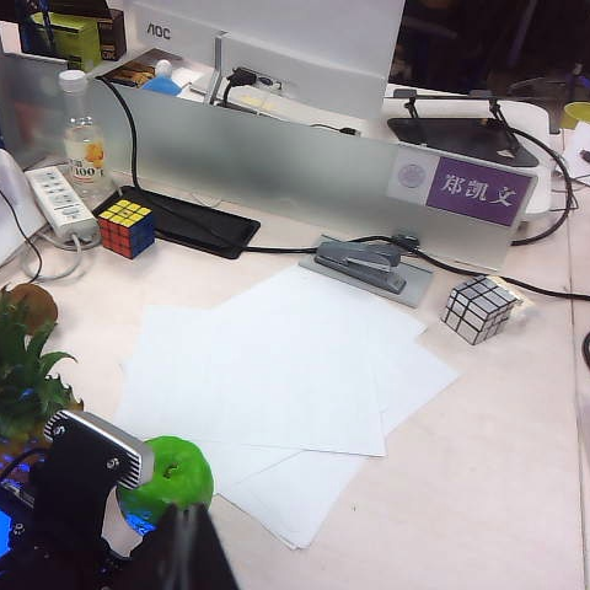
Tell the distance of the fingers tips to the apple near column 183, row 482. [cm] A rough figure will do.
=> 37cm
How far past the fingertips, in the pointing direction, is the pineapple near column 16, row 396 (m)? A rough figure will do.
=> 0.28m
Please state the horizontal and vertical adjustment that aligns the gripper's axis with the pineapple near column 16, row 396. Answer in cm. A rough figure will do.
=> left 18cm, down 23cm
